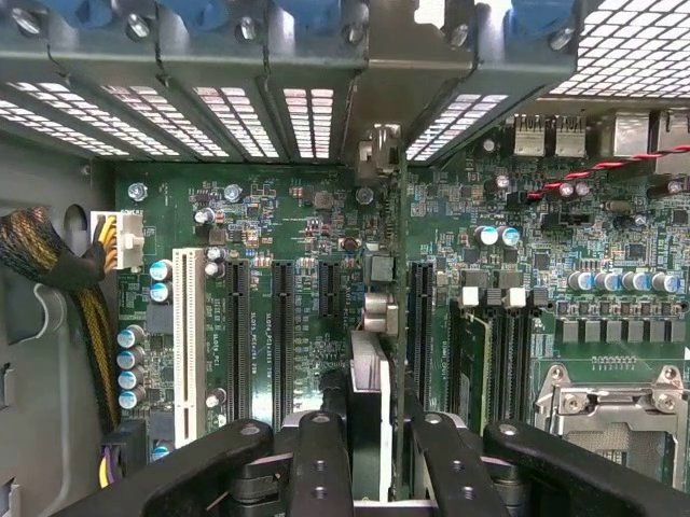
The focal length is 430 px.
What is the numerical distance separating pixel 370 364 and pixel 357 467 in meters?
0.030

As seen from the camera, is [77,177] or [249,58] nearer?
[249,58]

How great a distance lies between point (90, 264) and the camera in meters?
0.139

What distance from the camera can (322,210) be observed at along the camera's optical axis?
191mm

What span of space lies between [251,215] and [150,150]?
48mm

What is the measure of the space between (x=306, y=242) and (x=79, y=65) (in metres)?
0.117

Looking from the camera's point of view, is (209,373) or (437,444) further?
(209,373)

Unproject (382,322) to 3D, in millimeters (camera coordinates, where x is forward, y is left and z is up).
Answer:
(141, -13, -19)

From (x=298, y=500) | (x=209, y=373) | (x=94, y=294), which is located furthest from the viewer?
(x=209, y=373)

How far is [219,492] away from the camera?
0.092m

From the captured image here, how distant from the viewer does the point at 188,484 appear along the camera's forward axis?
83 mm

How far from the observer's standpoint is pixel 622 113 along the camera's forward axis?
166 millimetres

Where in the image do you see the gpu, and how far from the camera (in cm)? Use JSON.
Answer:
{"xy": [377, 323], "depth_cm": 14.2}

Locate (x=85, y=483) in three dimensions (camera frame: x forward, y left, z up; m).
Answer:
(0.175, 0.108, -0.092)

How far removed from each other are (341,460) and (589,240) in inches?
6.58

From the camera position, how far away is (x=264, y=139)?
0.147 m

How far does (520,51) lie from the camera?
0.275ft

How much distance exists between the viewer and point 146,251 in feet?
0.615
